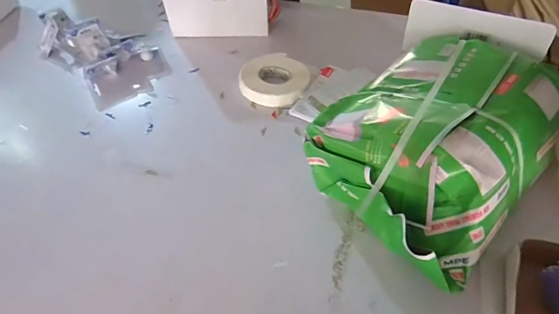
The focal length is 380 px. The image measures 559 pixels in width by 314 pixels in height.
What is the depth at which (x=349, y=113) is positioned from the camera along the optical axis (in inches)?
25.74

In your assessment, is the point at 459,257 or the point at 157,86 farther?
the point at 157,86

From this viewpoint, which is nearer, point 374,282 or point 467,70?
point 374,282

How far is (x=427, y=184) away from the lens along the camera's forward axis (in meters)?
0.556

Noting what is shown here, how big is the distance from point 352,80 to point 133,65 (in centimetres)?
60.9

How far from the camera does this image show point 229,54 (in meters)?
1.092

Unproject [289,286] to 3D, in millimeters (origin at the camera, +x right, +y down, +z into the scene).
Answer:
(17, 216, 629)

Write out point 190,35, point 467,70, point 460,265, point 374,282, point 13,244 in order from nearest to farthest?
point 460,265 < point 374,282 < point 467,70 < point 13,244 < point 190,35

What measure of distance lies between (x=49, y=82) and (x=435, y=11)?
1012 mm

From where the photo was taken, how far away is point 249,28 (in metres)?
1.111

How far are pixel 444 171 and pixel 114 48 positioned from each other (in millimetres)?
910

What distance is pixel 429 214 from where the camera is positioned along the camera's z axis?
580mm

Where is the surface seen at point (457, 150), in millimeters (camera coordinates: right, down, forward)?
(264, -9, 557)

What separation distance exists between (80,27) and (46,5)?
36.2 cm

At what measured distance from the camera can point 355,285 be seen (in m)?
0.622

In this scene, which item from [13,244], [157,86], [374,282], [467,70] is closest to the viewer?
[374,282]

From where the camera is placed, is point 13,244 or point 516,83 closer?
point 516,83

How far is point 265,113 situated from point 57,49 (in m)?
0.659

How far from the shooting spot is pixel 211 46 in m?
1.130

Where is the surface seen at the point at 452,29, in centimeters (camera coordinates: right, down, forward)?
(39.4, -29.0, 85.8)

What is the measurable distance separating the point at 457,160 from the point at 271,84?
0.530m

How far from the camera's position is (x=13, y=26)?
1272 mm

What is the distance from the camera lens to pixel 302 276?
0.639m
